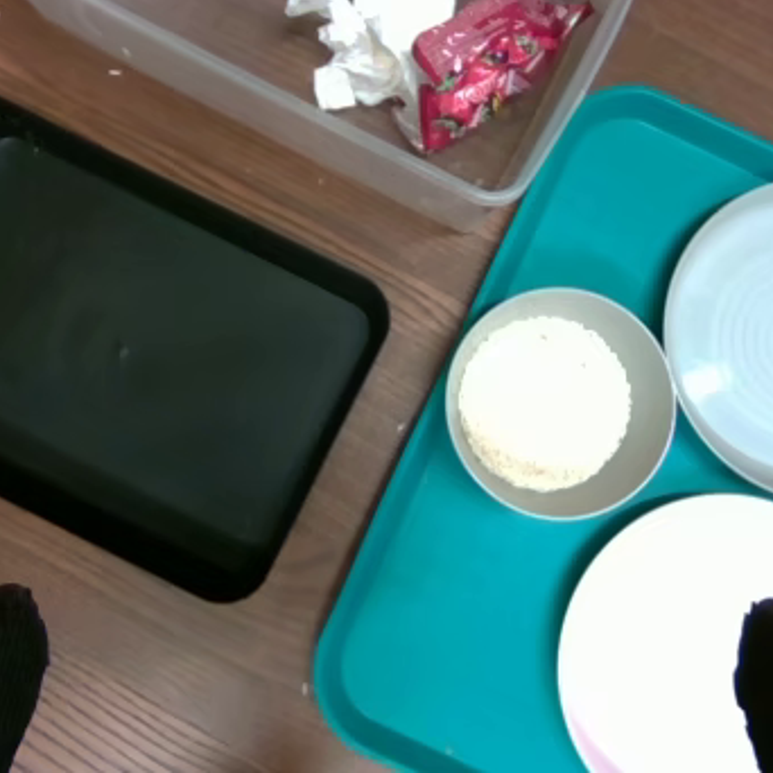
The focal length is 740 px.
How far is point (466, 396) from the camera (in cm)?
41.2
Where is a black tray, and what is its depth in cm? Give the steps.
Location: (82, 335)
Opposite edges: (14, 500), (171, 186)
Apparent span = √((171 − 14)² + (500 − 186)²) = 351 px
Real span ≈ 19.7 cm
Distance from the camera = focal length × real span / apparent span = 740 × 19.7 / 351 = 41.5 cm
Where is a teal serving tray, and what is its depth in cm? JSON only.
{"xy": [439, 640], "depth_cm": 41.2}
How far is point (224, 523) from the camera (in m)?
0.41
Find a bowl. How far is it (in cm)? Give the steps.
Location: (563, 301)
Opposite edges: (560, 288), (560, 518)
Apparent span = 518 − 288 = 230 px
Real span ≈ 12.3 cm
Distance from the camera = focal length × real span / apparent span = 740 × 12.3 / 230 = 39.6 cm
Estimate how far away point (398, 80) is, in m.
0.40
